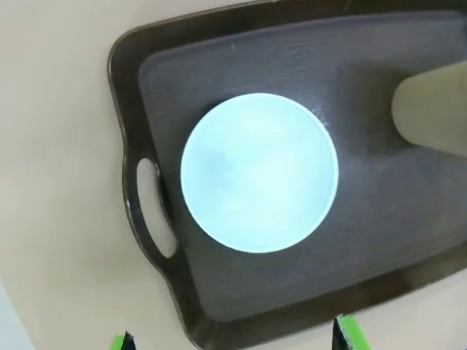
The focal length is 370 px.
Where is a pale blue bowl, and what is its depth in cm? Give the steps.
Pixel: (258, 159)
Edges: (259, 93), (259, 252)
Apparent span = 252 - 93 = 159 px
Actual span: about 11.6 cm
Distance = focal length * actual span / apparent span = 370 * 11.6 / 159 = 27.0 cm
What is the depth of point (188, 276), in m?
0.320
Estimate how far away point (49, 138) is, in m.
0.291
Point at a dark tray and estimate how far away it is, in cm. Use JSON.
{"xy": [418, 213], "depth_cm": 33.3}
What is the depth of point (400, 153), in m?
0.319
